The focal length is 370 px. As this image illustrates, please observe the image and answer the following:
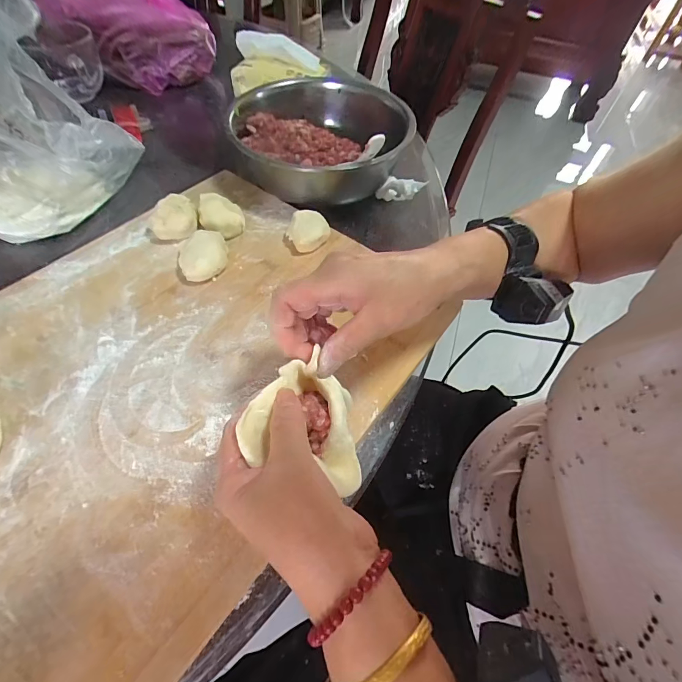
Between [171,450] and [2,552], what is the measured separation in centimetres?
11.0

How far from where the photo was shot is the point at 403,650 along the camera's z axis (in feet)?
0.53

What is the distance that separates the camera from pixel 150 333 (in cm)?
33.6

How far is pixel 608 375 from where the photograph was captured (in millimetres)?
227

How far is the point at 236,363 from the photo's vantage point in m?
0.33

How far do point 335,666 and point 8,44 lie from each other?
0.71 m

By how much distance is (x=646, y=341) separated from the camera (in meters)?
0.21

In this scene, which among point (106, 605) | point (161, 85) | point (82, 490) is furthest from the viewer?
point (161, 85)

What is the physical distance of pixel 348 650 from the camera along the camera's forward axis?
16.1cm

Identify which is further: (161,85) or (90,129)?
(161,85)

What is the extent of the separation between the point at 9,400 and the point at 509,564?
16.39 inches

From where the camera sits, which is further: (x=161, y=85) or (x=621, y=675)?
(x=161, y=85)

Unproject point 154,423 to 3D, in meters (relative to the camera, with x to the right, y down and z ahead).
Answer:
(-0.143, 0.064, 0.289)

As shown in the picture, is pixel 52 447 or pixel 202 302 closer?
pixel 52 447

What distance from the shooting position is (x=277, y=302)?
0.752 feet

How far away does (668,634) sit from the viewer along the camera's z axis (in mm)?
168

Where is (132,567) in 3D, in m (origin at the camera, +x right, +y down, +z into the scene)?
(-0.131, 0.142, 0.235)

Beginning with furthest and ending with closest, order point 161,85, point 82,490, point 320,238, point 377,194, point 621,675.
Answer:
1. point 161,85
2. point 377,194
3. point 320,238
4. point 82,490
5. point 621,675

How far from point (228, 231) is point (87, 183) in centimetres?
18.1

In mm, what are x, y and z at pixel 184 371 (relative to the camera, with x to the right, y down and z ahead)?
(-132, 26, 317)

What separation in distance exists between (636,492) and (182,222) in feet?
1.40

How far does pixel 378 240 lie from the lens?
1.497 feet

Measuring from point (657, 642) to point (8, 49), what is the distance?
0.80m
